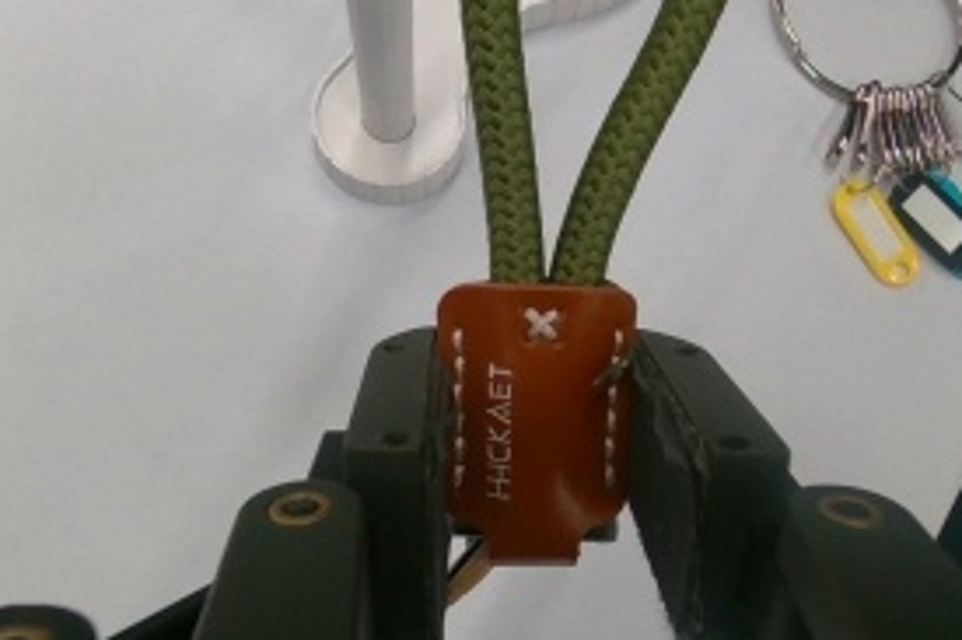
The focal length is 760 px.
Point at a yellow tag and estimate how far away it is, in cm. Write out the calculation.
Location: (879, 239)
Edge pixels: (845, 183), (905, 281)
Apparent span = sqrt((905 - 845)^2 + (281 - 183)^2) = 115 px
Real span ≈ 4.7 cm
Depth = focal length * real span / apparent span = 760 * 4.7 / 115 = 31.1 cm
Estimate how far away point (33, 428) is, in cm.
26.6
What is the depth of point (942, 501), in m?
0.295
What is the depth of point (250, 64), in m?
0.296
